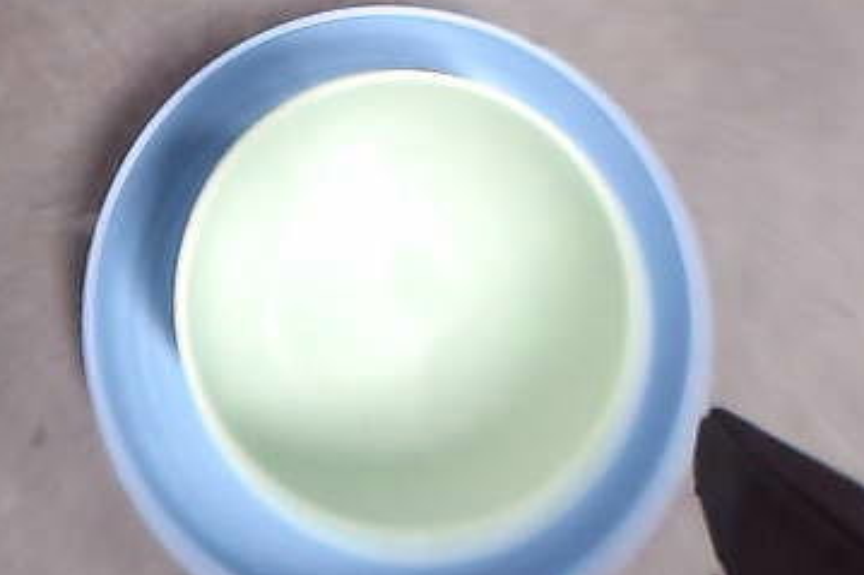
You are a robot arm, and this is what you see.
What is the forward (approach-axis) distance from the jaw tips to the bowl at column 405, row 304?
220 mm
What is the forward (approach-axis) distance from the jaw tips to the plate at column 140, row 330?
200 mm
Estimate how far the bowl sits to the left or right of the gripper tips.
35 mm right
left or right to line up w/ the plate?
left
